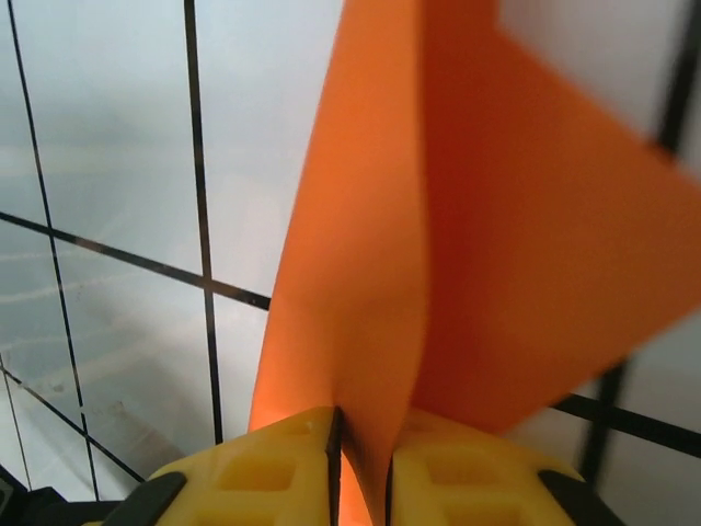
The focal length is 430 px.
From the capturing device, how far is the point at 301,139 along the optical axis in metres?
0.09

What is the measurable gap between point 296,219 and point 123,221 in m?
0.08

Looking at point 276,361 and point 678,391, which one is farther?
point 276,361

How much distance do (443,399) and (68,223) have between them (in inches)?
6.21

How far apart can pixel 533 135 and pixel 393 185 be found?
22 mm

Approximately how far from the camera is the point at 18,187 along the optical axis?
185 millimetres

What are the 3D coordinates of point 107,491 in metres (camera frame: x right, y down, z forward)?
(-0.118, 0.109, 0.208)

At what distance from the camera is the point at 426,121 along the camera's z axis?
0.07 metres

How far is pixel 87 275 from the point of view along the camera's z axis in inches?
6.55

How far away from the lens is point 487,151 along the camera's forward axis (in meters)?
0.07

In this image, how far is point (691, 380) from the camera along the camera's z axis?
6.3cm

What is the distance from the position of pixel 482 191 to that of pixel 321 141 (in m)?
0.03

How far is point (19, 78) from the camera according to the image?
0.527 feet

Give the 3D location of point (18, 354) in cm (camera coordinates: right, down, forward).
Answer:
(-18.4, 4.8, 23.7)

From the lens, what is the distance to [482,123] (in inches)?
2.53

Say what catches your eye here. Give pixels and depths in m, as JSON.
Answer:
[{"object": "paper", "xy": [493, 242], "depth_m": 0.068}]

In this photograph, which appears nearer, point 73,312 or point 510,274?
point 510,274

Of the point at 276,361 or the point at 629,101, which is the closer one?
the point at 629,101
